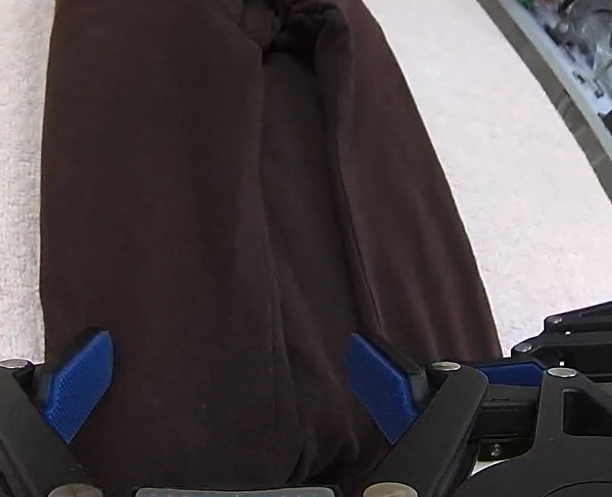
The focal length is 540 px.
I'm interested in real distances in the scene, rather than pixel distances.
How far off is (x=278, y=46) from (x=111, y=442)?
212 millimetres

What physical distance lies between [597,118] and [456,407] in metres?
0.526

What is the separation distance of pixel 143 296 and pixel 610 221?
380 millimetres

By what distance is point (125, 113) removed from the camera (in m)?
0.192

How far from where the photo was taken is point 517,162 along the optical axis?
1.167ft

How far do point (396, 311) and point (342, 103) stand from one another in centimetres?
10.0

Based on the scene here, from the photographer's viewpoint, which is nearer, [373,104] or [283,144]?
[283,144]

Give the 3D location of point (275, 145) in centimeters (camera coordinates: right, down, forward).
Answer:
(-1.3, -4.6, 23.5)

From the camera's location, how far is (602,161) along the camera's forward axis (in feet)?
1.912

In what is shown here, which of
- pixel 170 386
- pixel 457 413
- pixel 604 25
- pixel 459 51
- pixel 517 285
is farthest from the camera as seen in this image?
pixel 604 25

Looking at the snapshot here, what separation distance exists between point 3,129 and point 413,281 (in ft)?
0.600

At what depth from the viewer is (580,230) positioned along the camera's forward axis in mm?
357

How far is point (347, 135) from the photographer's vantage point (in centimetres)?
25.6

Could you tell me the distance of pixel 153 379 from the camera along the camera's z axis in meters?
0.156

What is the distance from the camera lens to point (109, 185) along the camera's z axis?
0.585 feet

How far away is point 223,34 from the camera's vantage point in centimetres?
22.6

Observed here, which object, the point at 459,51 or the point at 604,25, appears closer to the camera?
the point at 459,51

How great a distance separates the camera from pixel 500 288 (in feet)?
0.898

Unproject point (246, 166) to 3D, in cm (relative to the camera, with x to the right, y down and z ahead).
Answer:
(-2.3, -3.2, 20.8)

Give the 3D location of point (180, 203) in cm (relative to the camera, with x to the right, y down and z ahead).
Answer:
(-4.5, -1.6, 19.0)

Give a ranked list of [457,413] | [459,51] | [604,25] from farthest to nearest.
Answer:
[604,25], [459,51], [457,413]

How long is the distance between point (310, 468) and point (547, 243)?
0.739 feet

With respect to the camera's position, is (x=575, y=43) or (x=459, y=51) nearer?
(x=459, y=51)
